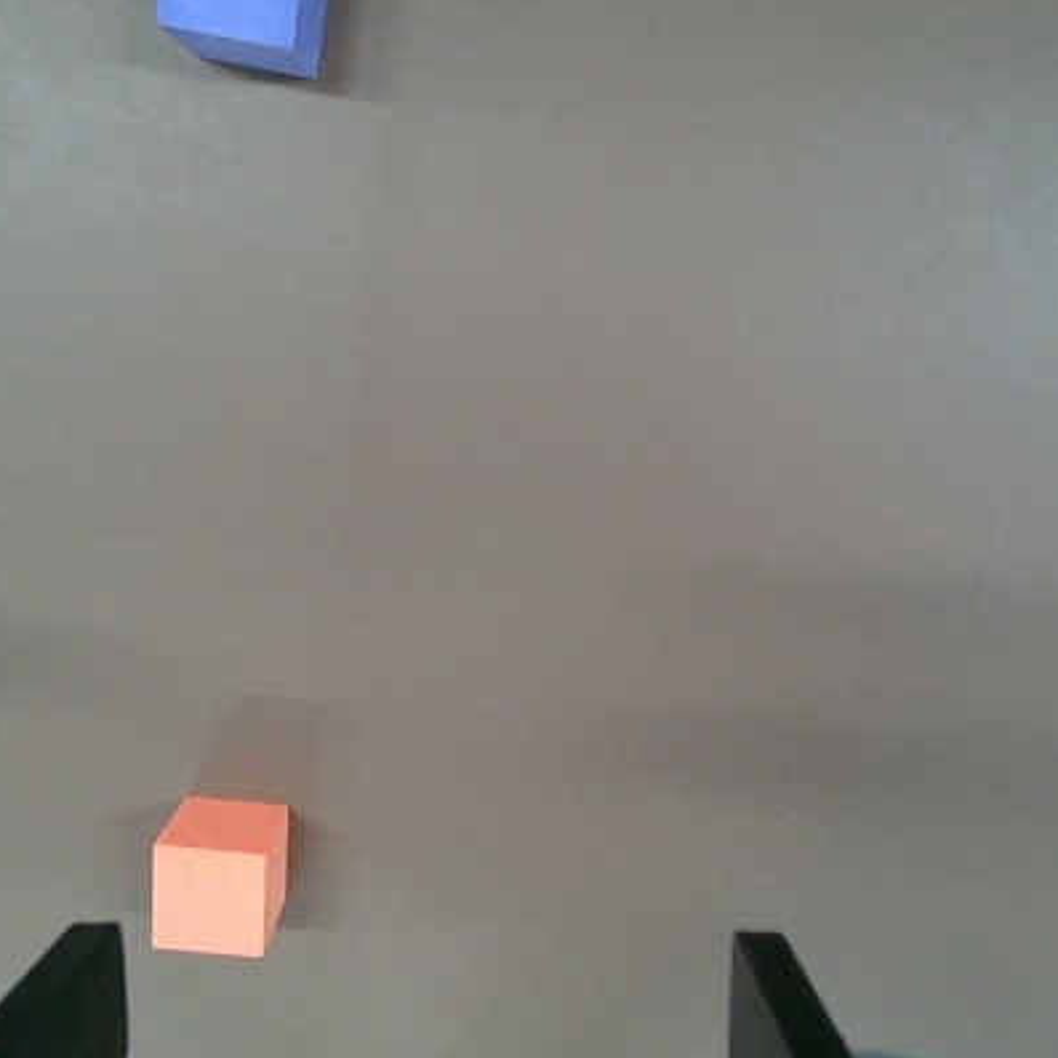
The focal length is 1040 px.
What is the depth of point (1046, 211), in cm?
51.7
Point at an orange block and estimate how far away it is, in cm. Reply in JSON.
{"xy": [217, 848], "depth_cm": 54.7}
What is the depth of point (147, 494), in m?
0.552
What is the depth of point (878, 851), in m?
0.606
